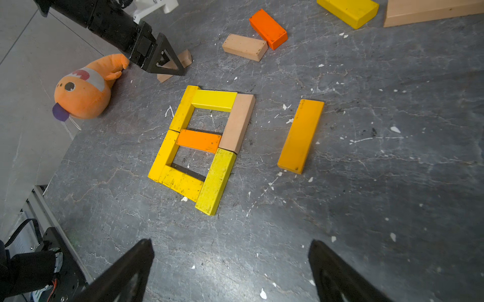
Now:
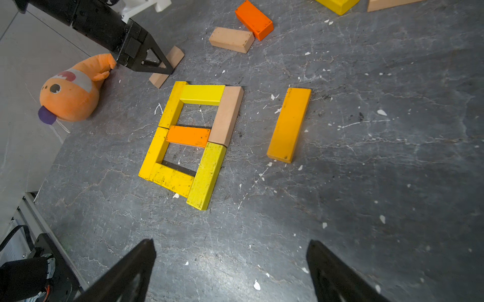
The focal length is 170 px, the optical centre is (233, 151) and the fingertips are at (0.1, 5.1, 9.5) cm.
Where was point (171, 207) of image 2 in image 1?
[179, 210]
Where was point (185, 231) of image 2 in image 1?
[193, 235]
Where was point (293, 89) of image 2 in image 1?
[306, 101]
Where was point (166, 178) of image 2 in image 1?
[176, 181]
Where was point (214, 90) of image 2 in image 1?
[226, 96]
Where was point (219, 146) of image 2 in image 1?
[229, 153]
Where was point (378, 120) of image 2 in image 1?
[391, 137]
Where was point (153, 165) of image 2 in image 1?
[163, 167]
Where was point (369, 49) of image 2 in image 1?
[384, 65]
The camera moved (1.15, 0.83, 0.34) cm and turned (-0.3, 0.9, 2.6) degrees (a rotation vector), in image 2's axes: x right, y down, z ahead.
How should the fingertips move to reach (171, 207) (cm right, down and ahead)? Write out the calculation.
In image 1: (179, 210)
Lens distortion: small
With the camera's turn undone = (179, 210) rotated by (0.3, -0.9, -2.6) degrees = (179, 212)
Disparity in x = 179 - 171 = 8 px, too small to triangulate
Depth ~ 26.9 cm
Right of the camera ~ -9.7 cm
Down from the camera ~ 8.3 cm
From the fingertips = (right, down, depth) - fingertips = (-9.7, 8.3, 26.9) - (0.1, 5.1, 9.5) = (-9.8, 3.2, 17.4) cm
Between the fingers? no
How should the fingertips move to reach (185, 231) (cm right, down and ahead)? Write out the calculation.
In image 1: (193, 235)
Lens distortion: small
With the camera's turn undone = (193, 235) rotated by (0.3, -0.9, -2.6) degrees = (194, 236)
Disparity in x = 194 - 185 = 9 px, too small to triangulate
Depth ~ 24.6 cm
Right of the camera ~ -6.9 cm
Down from the camera ~ 10.9 cm
From the fingertips = (right, down, depth) - fingertips = (-6.9, 10.9, 24.6) - (0.1, 5.1, 9.5) = (-7.0, 5.8, 15.1) cm
Between the fingers? no
